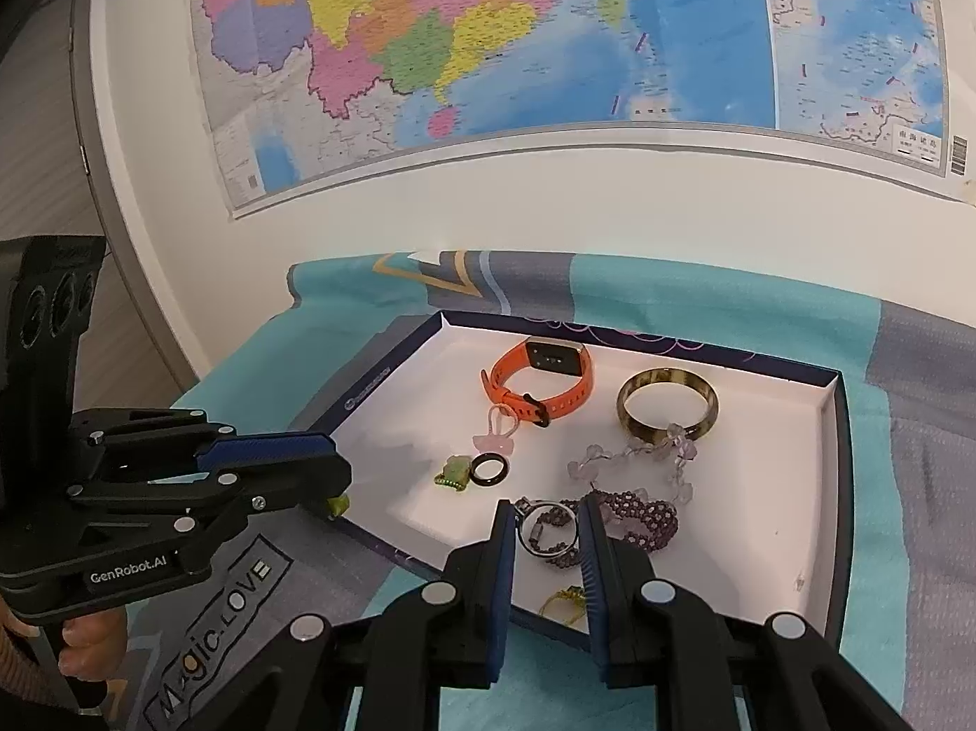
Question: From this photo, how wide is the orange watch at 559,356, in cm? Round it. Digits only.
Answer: 6

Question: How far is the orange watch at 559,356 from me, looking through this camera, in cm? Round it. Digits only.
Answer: 29

